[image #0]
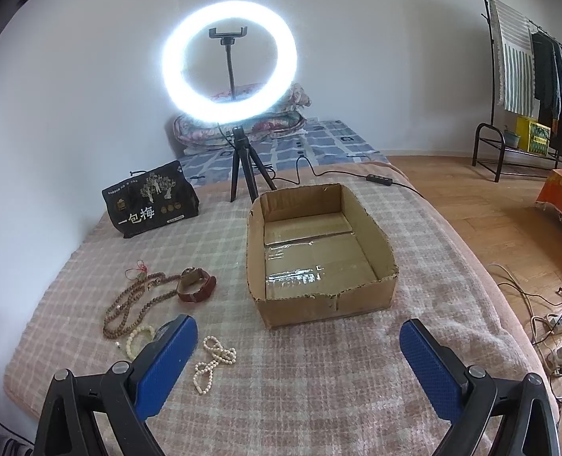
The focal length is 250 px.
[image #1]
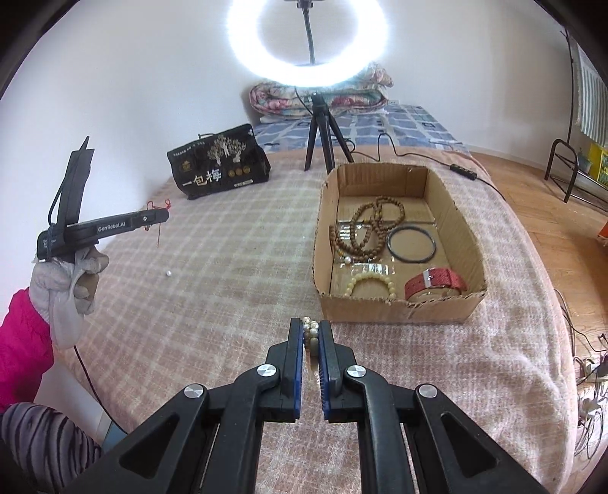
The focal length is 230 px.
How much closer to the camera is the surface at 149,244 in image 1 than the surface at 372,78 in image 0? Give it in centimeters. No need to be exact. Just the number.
101
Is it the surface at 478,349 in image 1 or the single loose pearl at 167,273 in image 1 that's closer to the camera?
surface at 478,349 in image 1
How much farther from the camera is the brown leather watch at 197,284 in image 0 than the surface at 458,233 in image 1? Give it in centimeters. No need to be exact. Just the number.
13
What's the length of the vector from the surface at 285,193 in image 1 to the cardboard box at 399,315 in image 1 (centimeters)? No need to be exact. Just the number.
34
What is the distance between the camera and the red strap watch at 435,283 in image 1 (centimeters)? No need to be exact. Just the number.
18
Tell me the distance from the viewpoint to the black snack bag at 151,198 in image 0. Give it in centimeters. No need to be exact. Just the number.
54
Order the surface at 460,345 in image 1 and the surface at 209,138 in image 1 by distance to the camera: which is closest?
surface at 460,345 in image 1
